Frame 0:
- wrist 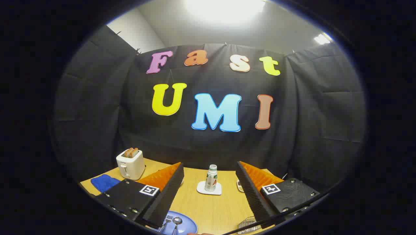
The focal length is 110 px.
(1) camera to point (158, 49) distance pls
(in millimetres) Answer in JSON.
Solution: {"result_mm": 849}
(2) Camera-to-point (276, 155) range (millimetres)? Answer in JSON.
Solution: {"result_mm": 684}
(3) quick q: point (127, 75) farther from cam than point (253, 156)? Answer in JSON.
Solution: {"result": true}
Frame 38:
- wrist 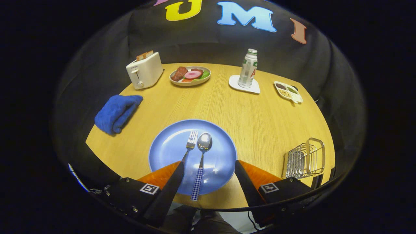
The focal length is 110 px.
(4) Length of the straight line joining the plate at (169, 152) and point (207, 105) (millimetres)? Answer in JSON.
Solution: {"result_mm": 211}
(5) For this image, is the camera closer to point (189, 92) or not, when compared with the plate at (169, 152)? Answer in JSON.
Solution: {"result": false}
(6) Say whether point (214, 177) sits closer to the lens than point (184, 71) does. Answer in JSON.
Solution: {"result": true}
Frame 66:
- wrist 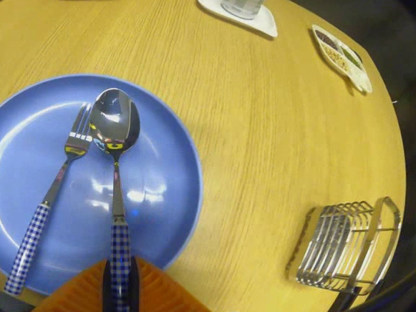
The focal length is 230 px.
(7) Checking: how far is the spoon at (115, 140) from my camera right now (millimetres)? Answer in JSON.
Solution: {"result_mm": 169}
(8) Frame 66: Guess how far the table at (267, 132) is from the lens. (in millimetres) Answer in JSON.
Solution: {"result_mm": 266}
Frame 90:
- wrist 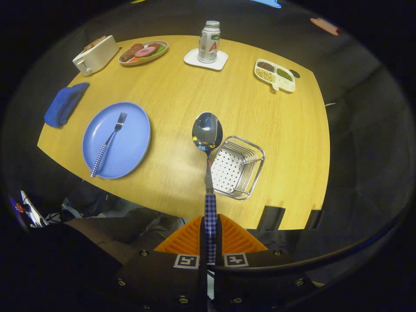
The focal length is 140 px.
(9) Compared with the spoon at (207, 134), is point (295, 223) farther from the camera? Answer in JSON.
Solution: {"result": true}
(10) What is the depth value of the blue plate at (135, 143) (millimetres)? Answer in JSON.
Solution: {"result_mm": 303}
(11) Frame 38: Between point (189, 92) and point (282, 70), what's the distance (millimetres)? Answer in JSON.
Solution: {"result_mm": 635}
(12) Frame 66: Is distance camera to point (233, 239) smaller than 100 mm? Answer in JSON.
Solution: {"result": false}
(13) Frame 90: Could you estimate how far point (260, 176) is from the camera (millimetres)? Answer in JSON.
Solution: {"result_mm": 312}
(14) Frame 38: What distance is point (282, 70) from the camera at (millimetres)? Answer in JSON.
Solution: {"result_mm": 519}
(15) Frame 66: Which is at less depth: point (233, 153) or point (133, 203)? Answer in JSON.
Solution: {"result": "point (133, 203)"}
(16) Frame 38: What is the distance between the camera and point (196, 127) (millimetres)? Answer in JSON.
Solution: {"result_mm": 284}
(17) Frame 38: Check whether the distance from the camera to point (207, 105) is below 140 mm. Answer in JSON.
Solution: {"result": false}
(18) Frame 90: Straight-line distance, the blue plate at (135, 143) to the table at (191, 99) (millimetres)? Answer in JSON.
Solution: {"result_mm": 188}
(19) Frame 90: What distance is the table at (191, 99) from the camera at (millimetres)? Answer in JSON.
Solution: {"result_mm": 344}
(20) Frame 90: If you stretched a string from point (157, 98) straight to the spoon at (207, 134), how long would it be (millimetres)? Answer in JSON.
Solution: {"result_mm": 256}
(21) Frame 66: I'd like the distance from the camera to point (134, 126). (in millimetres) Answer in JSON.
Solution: {"result_mm": 176}
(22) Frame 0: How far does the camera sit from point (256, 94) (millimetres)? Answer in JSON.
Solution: {"result_mm": 743}
